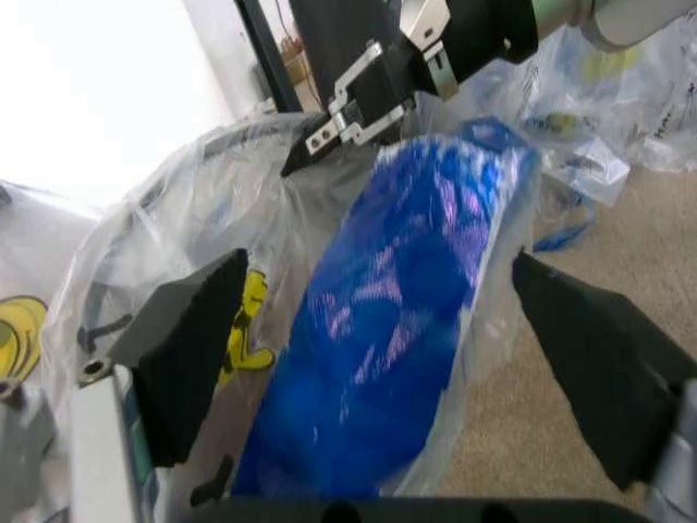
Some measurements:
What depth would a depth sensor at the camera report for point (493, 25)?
I'd say 220 mm.
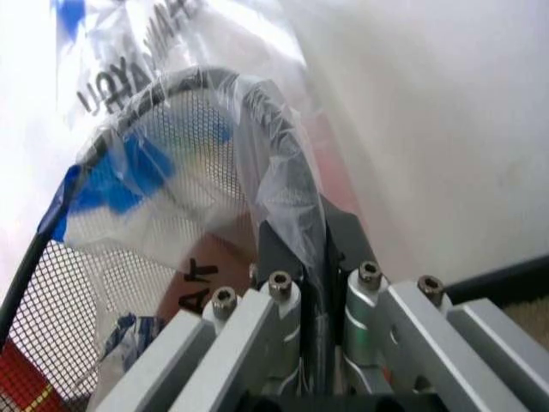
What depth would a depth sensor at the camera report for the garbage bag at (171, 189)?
I'd say 194 mm.
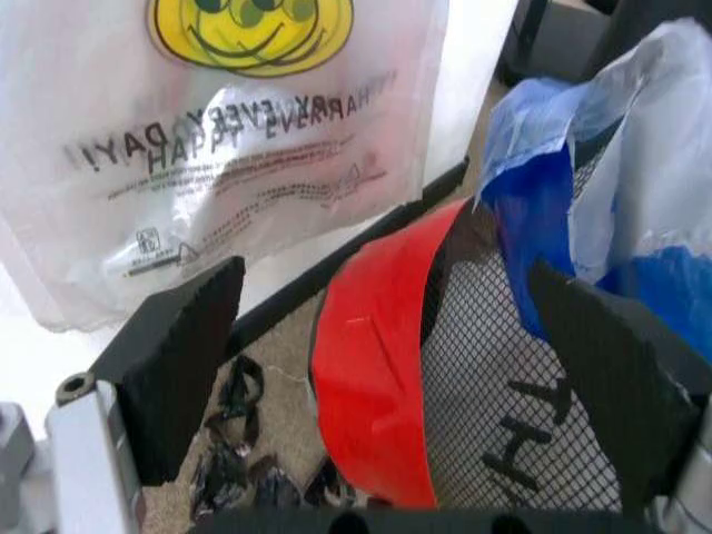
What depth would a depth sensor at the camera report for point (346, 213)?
I'd say 379 mm.
